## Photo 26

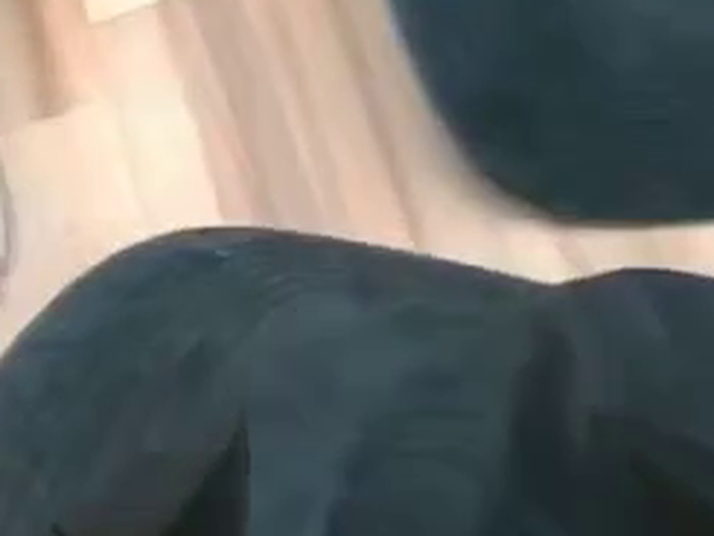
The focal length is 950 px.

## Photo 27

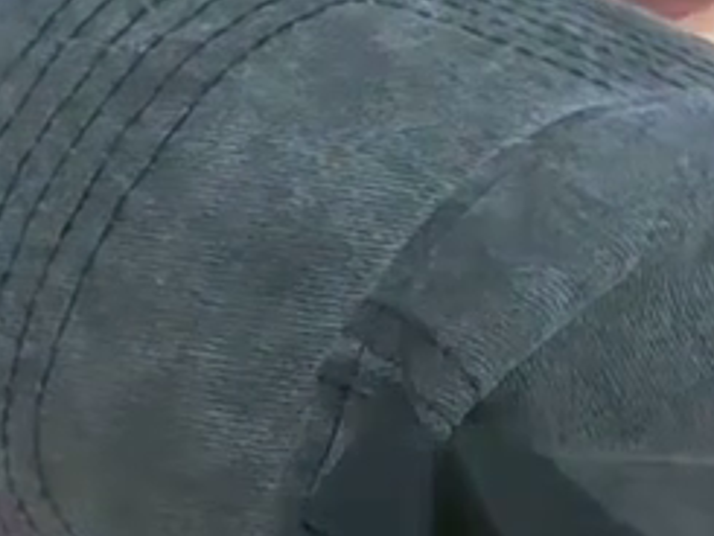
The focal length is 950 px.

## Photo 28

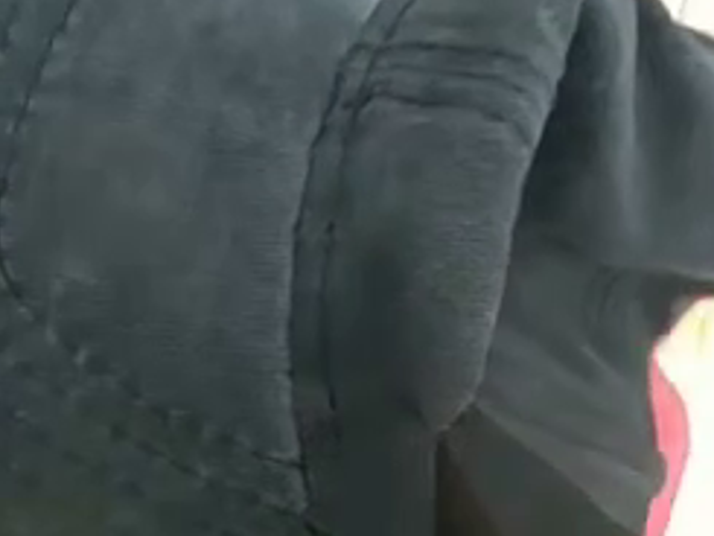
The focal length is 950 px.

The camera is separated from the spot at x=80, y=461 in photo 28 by 113 millimetres.
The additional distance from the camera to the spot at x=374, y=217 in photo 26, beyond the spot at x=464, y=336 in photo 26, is 72 millimetres.
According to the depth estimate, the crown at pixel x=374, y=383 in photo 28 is 110 millimetres from the camera.
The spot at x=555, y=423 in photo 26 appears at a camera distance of 181 millimetres.
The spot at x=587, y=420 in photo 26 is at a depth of 182 millimetres.
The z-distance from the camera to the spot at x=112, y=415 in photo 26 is 183 millimetres.
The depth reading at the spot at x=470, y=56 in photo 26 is 245 millimetres.
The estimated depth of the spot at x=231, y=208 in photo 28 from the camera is 114 millimetres.
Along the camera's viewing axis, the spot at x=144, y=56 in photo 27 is 121 millimetres out.
